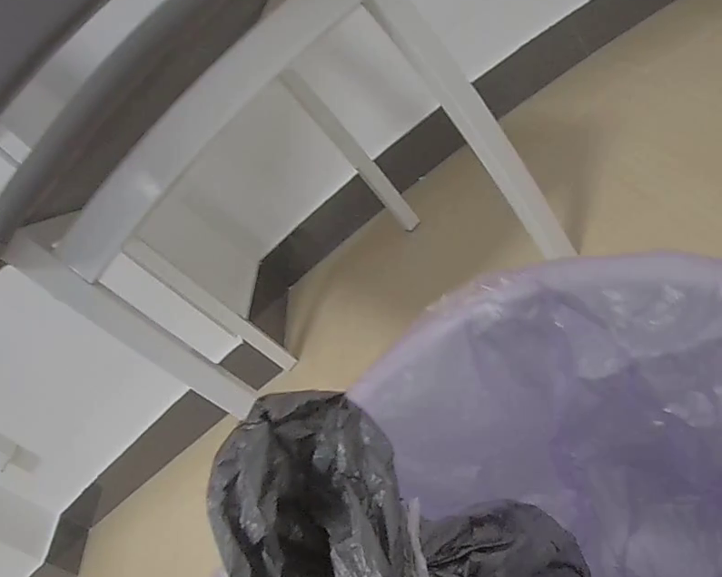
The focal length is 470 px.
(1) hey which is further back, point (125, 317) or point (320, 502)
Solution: Point (125, 317) is further away.
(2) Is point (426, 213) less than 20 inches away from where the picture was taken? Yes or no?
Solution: No
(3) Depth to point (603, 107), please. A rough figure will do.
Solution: It's about 27 inches away.
